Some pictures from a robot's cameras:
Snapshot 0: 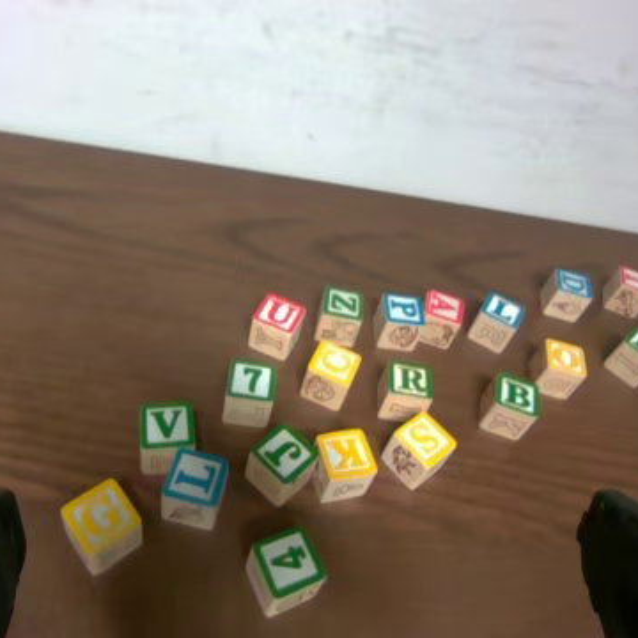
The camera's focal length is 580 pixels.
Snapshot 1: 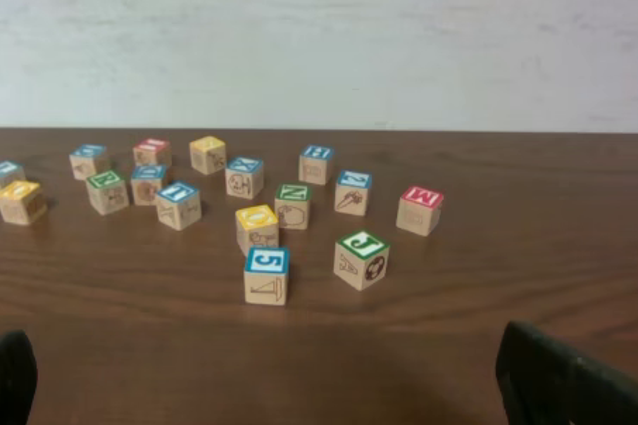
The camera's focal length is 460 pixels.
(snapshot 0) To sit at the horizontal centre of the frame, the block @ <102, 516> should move right.
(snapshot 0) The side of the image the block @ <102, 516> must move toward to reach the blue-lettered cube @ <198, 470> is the right.
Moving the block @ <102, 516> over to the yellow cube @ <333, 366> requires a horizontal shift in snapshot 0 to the right.
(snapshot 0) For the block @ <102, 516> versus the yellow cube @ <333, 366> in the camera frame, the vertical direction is down.
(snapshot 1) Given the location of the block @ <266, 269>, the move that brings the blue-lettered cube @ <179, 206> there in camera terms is 0.076 m to the right, 0.044 m down and 0.084 m back.
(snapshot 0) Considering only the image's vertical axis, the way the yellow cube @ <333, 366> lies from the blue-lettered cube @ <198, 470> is up.
